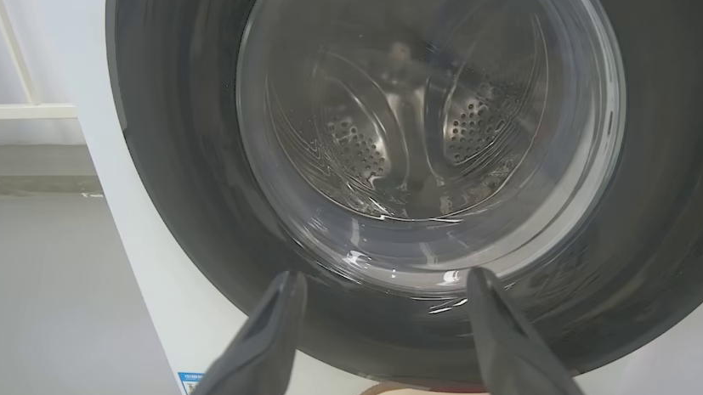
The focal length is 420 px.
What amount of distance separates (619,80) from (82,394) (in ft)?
2.62

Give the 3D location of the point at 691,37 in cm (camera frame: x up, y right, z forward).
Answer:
(12.1, 25.3, 29.3)

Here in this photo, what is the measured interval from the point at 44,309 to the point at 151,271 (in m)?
0.51

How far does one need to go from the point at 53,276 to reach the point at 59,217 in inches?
9.99

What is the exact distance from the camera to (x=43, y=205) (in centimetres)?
110.0

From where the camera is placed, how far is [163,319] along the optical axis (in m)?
0.47

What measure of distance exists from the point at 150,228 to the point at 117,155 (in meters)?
0.08

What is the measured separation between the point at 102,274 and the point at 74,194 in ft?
1.33

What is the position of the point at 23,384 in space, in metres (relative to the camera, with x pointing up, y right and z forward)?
(-0.287, -0.505, 0.627)

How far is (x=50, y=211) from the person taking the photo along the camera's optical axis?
3.542ft

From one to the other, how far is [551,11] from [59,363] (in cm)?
83.2

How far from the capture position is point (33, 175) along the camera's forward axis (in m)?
1.13

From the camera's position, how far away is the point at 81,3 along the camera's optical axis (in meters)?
0.32

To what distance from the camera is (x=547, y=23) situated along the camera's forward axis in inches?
13.76

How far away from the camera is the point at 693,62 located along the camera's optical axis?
0.30 m

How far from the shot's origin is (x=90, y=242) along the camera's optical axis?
3.161ft

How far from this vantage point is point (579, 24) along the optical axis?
0.34 metres

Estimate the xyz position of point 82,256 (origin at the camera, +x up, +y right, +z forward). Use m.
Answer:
(-0.127, -0.581, 0.918)
